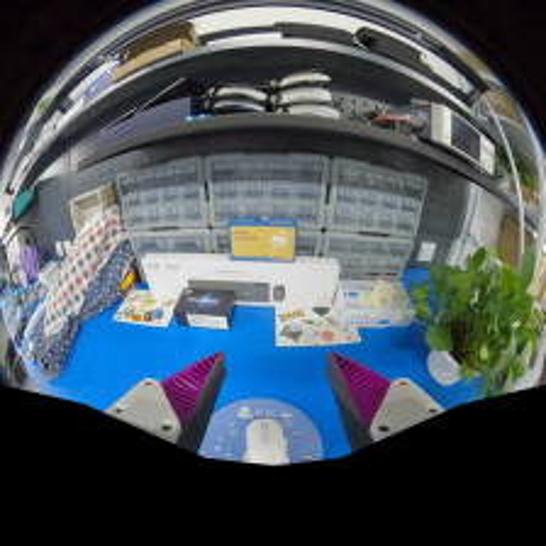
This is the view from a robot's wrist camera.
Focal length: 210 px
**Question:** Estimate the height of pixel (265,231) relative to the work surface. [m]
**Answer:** 0.220 meters

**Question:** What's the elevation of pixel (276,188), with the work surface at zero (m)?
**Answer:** 0.302 meters

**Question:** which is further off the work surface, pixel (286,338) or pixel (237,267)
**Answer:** pixel (237,267)

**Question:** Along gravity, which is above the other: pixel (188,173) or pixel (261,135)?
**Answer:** pixel (261,135)

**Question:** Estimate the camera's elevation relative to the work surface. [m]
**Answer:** 0.400 meters

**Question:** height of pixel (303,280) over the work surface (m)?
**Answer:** 0.094 meters

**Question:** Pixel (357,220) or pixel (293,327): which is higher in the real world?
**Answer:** pixel (357,220)

